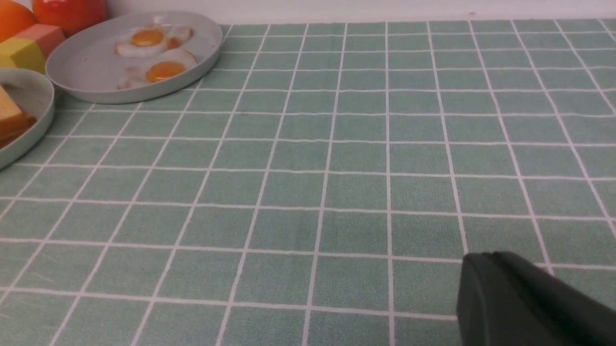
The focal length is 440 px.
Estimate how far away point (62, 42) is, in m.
0.507
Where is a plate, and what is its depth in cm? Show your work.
Location: (84, 66)
Edges: (48, 77), (222, 38)
Apparent size = √((222 − 48)² + (77 − 38)²) = 178 px
Physical size ≈ 18.4 cm
Depth = focal length × physical size ÷ apparent size = 440 × 18.4 ÷ 178 = 45.5 cm
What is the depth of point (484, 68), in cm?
44.0
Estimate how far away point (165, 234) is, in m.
0.308
